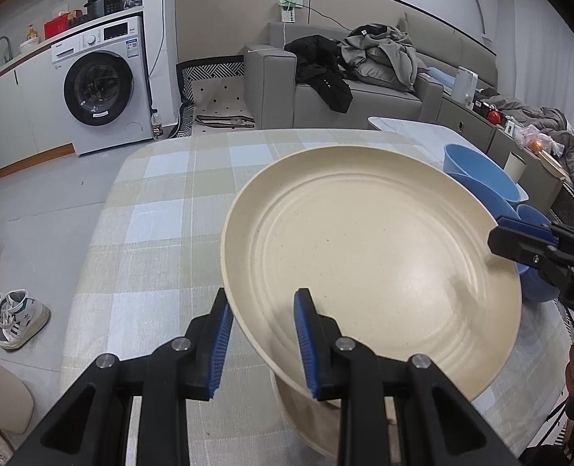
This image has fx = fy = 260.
Which is at less depth: the table seen at (156, 226) or the washing machine seen at (106, 89)?
The table
Which is at less depth: pixel (211, 154) or the large cream plate seen at (376, 259)?
The large cream plate seen at (376, 259)
Pixel (185, 308) or pixel (269, 99): which one is nearer the camera?
Pixel (185, 308)
So how much further back is pixel (293, 88) than pixel (225, 432), then? No need to be exact.
150 cm
What depth would a depth sensor at the camera report for pixel (46, 226)? No need to be exact.
108 cm
